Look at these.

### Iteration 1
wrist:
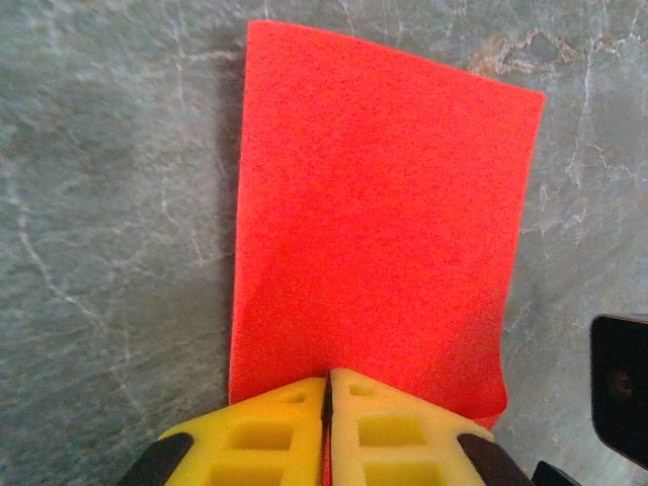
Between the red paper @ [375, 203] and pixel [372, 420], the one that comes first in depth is pixel [372, 420].
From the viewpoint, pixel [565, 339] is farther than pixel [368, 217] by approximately 79 mm.
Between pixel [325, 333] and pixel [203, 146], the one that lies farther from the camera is pixel [325, 333].

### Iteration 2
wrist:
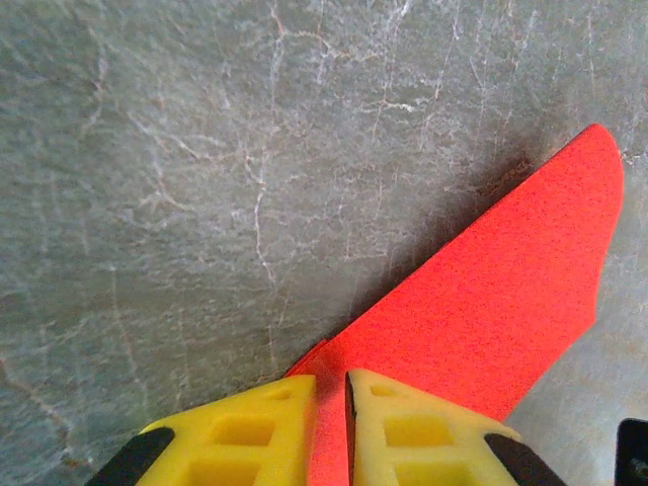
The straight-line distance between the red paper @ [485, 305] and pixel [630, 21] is 114 mm.
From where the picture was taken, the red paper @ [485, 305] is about 125 mm away.

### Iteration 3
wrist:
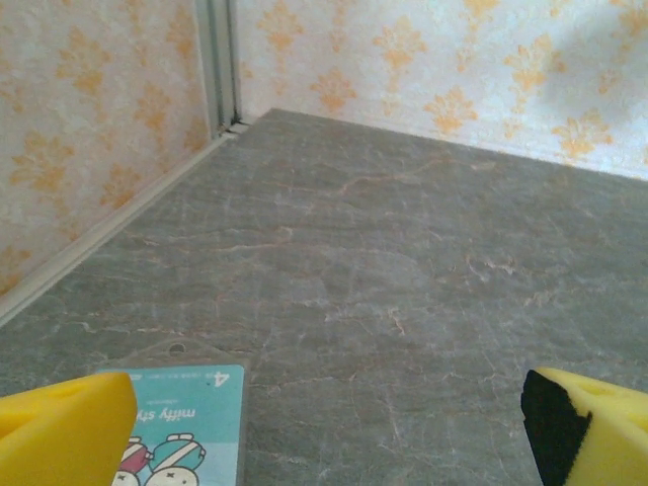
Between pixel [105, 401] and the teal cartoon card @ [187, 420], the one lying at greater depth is the teal cartoon card @ [187, 420].
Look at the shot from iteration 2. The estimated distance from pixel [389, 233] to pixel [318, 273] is 22 mm.
